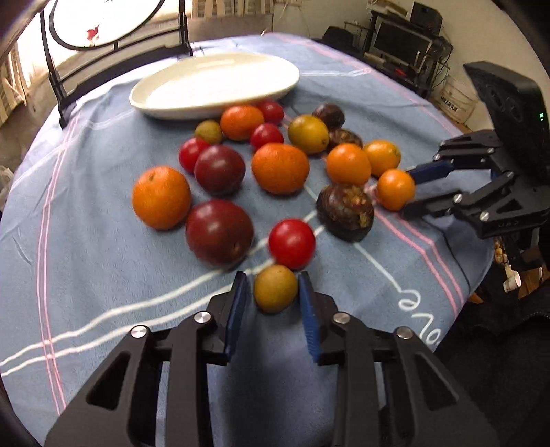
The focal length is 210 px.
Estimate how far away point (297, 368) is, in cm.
9.4
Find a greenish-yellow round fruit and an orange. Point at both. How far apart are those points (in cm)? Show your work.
Greenish-yellow round fruit: pixel (275, 284), depth ≈ 10.8 cm
Orange: pixel (161, 196), depth ≈ 12.4 cm
Difference in the image plane ≈ 8.9 cm
Depth difference = 12.4 − 10.8 = 1.6 cm
Distance = √(difference in the image plane² + depth difference²) = √(8.9² + 1.6²) = 9.0 cm
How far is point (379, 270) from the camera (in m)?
0.130
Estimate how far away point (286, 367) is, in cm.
9.4
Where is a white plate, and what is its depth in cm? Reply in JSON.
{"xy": [195, 87], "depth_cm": 26.6}
